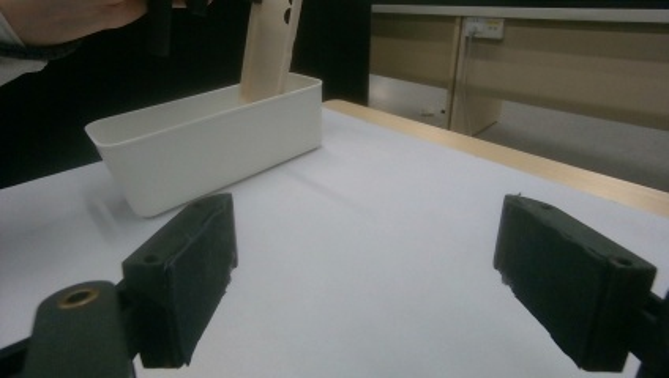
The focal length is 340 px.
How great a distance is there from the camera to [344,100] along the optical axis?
1.432m

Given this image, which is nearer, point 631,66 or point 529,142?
point 631,66

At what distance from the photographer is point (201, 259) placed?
7.4 centimetres

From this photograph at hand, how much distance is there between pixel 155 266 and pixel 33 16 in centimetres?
39.1

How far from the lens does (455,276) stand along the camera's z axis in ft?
0.927

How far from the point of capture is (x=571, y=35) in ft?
4.269

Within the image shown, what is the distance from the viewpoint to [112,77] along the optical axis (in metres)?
0.759

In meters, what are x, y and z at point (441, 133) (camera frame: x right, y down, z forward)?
(0.172, -0.090, 0.551)

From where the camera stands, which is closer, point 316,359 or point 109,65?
point 316,359

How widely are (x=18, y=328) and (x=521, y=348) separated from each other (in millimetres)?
371

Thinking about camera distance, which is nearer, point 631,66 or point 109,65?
point 109,65

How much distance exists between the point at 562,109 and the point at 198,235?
1729 millimetres

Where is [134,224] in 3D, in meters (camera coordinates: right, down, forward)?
(-0.217, 0.039, 0.372)

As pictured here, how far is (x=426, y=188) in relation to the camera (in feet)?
1.306

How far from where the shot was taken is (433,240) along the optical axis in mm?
323

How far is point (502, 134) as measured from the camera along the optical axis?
2.002m

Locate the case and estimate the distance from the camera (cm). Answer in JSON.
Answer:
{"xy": [270, 48], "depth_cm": 43.9}

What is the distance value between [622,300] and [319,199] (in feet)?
1.090
